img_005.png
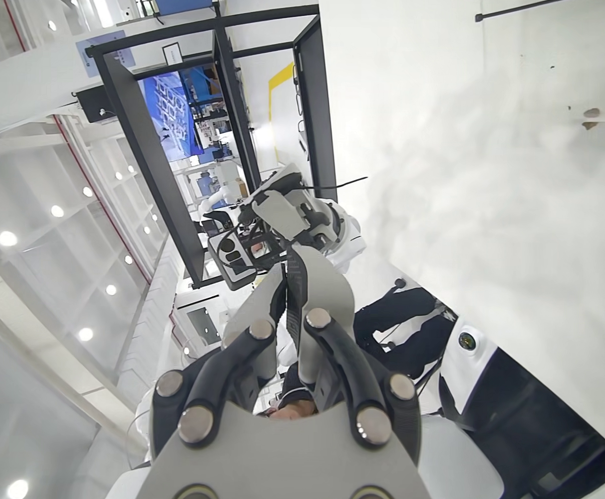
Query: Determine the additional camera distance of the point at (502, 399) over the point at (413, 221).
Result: about 0.18 metres
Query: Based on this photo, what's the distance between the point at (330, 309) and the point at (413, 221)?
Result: about 0.32 metres
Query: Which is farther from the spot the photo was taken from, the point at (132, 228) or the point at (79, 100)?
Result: the point at (132, 228)
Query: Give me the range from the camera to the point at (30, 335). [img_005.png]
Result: about 2.10 metres
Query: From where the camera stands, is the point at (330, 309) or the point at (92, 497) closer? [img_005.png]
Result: the point at (330, 309)
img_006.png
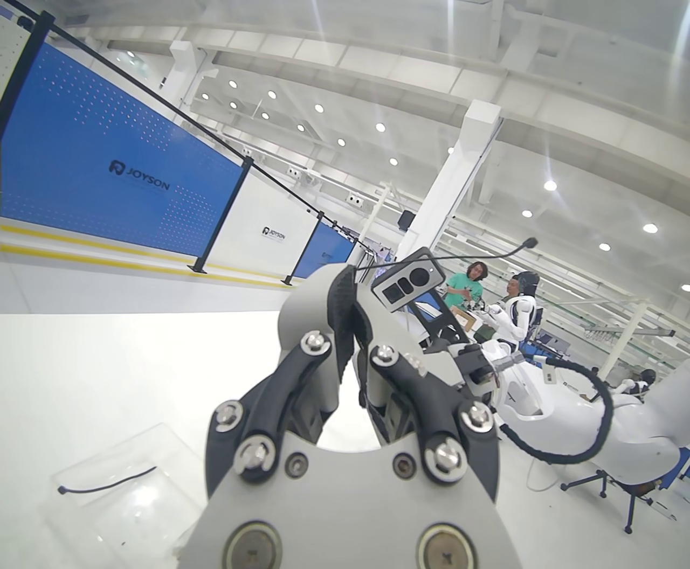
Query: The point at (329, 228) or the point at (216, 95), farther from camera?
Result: the point at (216, 95)
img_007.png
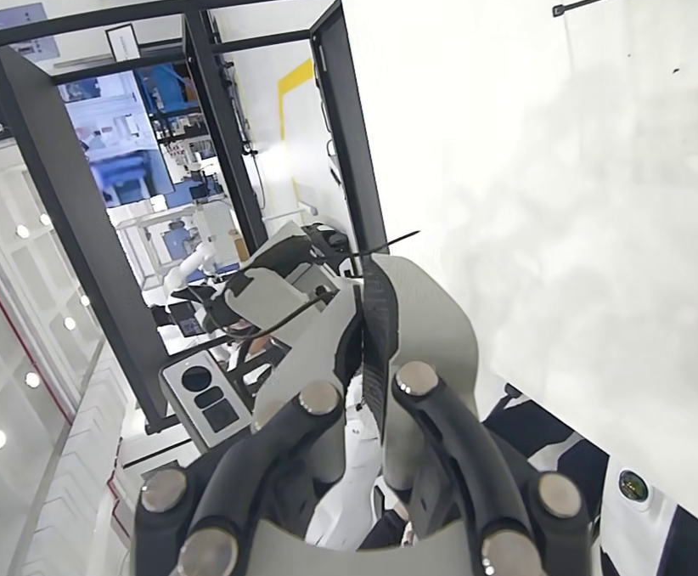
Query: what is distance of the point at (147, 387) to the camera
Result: about 0.83 metres
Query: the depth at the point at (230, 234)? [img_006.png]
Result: about 2.52 metres
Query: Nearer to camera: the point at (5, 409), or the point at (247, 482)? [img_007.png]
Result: the point at (247, 482)
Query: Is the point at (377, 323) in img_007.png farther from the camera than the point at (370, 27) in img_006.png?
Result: no
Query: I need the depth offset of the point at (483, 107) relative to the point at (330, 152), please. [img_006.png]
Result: about -2.21 metres
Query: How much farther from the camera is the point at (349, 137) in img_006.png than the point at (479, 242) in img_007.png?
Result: 5.16 metres
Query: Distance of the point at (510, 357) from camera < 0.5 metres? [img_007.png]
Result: yes
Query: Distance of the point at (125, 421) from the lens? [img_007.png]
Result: about 4.69 metres
